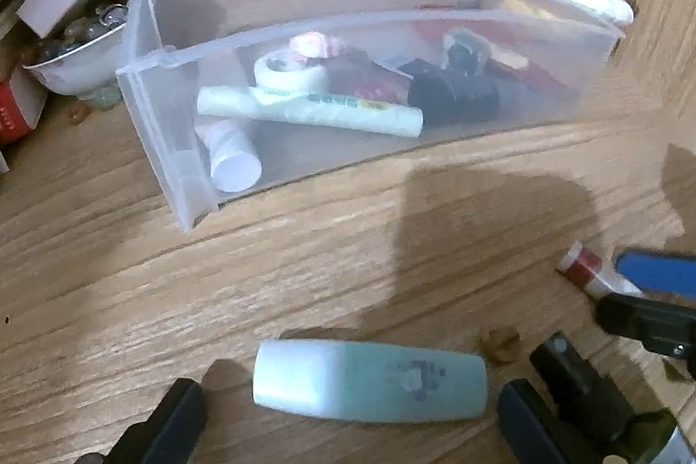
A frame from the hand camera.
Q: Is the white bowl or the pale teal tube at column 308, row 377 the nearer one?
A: Should be the pale teal tube.
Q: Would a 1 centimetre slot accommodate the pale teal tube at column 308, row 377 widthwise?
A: Nope
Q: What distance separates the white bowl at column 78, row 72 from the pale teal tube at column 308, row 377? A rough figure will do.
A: ~24 centimetres
